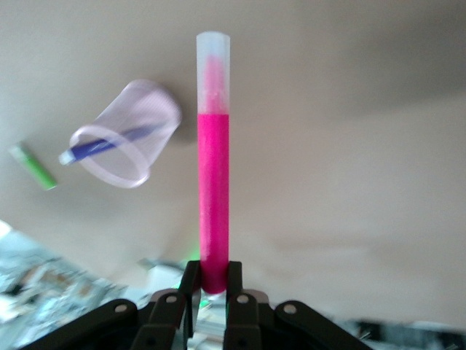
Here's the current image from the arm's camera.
Query: In this image, is the pen at (214, 182) narrower than 3 cm?
Result: yes
Query: What's the real length of the pen at (214, 182), longest dimension?
Result: The object referred to as the pen at (214, 182) is roughly 12.5 cm long.
Query: What's the depth of the pen at (214, 182) in this frame?
Result: Seen from the camera, the pen at (214, 182) lies at a depth of 13.4 cm.
Query: Estimate depth: the holder at (138, 109).
Result: In this image, the depth of the holder at (138, 109) is roughly 31.6 cm.
